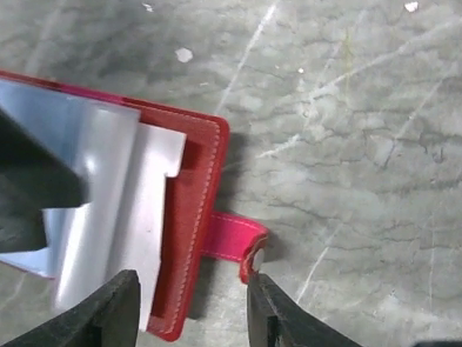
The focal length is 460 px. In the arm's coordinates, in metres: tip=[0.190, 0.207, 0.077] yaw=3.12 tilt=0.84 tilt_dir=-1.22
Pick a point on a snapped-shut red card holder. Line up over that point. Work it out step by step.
Snapped-shut red card holder: pixel (195, 231)
Where the gripper would land: (257, 248)
Gap right in the picture: about -0.023 m
Gap up in the picture: about 0.008 m
Picture right, in the arm's axes = (cos(yaw), sin(yaw)) = (cos(3.12), sin(3.12)) = (-1.000, 0.022)
Picture up, in the arm's axes = (-sin(yaw), cos(yaw)) = (-0.022, -1.000)
Move = gap right * picture right + gap up * picture up = -0.023 * (-1.000, 0.022) + 0.008 * (-0.022, -1.000) = (0.023, -0.009) m
New position = tip + move = (0.190, 0.207) + (0.023, -0.009) = (0.213, 0.198) m
Length of the move = sqrt(0.023^2 + (-0.009)^2) = 0.025 m
Lined up before the move (within 0.02 m)? 0.025 >= 0.02, so no
